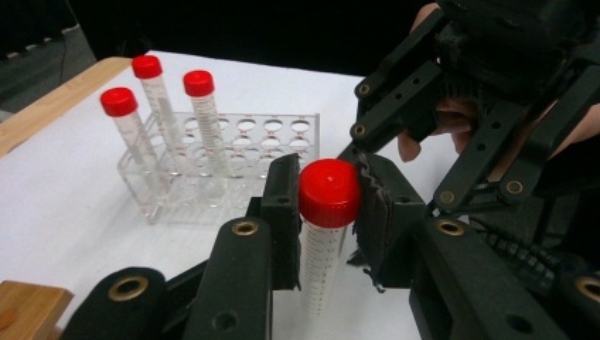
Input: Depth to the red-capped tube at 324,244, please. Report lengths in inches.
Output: 3.8 in.
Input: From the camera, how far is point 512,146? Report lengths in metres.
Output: 0.128 m.
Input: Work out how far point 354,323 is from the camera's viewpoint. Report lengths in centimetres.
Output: 22.2 cm.
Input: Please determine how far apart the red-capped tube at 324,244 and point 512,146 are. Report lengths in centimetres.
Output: 9.4 cm.
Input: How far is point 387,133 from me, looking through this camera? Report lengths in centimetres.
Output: 15.8 cm.
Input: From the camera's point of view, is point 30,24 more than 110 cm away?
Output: Yes.
